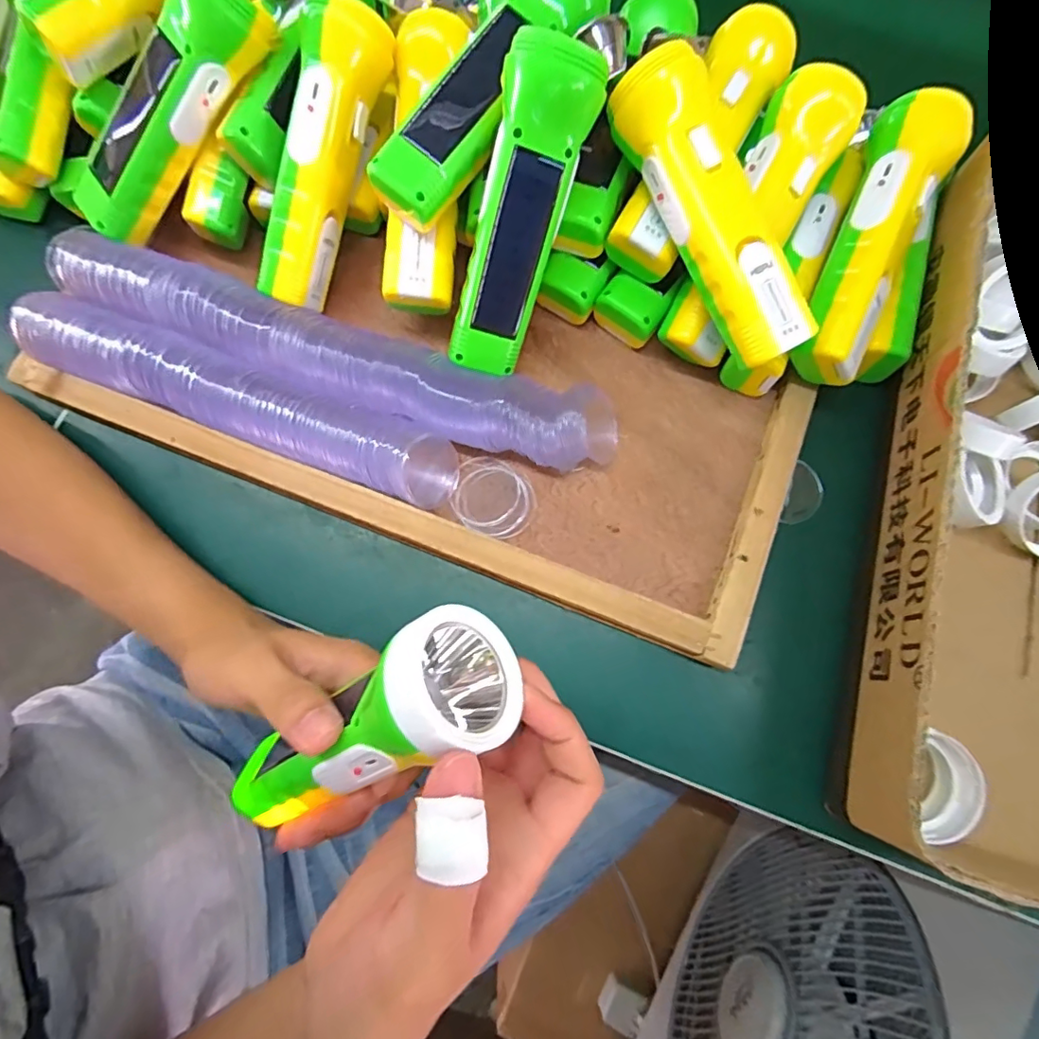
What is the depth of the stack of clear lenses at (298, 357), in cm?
33.8
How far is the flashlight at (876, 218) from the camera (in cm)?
32.0
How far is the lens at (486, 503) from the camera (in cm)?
33.6
